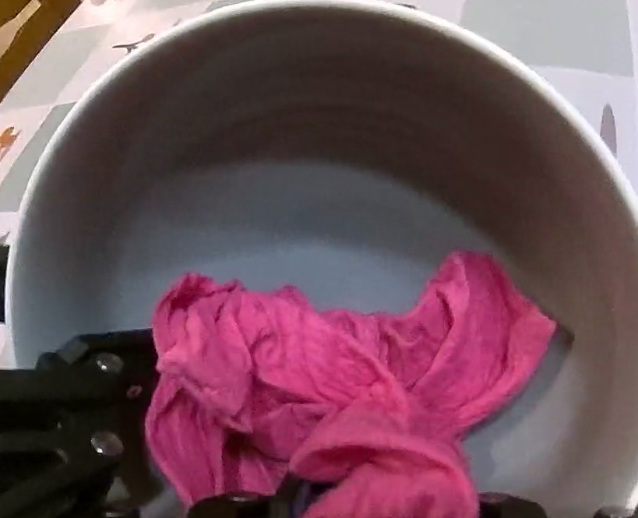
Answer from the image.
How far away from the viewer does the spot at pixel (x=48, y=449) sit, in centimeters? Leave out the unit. 11.5
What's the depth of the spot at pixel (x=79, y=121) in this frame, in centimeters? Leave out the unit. 13.5
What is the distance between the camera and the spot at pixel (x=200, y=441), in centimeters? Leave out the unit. 12.9
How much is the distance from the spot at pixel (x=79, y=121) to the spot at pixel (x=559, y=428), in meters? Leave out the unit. 0.141
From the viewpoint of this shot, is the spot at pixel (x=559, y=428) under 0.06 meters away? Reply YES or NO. NO
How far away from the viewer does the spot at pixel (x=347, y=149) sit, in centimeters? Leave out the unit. 14.9
